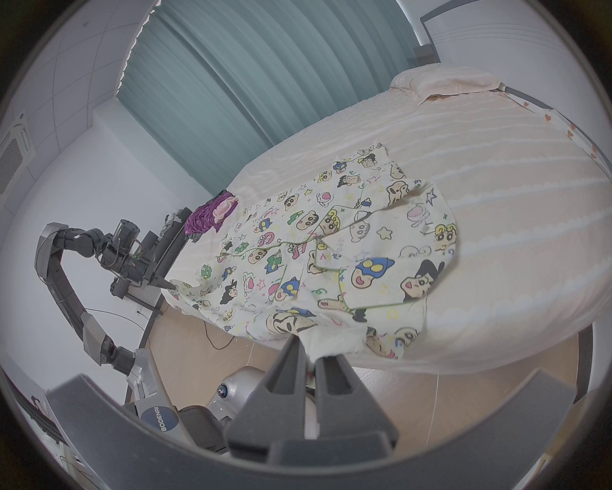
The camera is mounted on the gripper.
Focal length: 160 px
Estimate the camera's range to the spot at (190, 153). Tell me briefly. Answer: Somewhere near 74.5 in.
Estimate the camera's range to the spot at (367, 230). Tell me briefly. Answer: Somewhere near 9.9 in.
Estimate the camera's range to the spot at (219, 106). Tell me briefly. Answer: Somewhere near 53.3 in.
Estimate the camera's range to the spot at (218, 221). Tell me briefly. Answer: Somewhere near 30.1 in.
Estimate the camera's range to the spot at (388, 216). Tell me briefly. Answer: Somewhere near 9.7 in.
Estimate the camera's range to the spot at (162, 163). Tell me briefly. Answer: Somewhere near 72.5 in.
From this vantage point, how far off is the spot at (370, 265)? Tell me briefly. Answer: Looks like 7.7 in.
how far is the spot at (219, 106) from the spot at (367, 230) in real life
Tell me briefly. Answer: About 84.2 in apart.
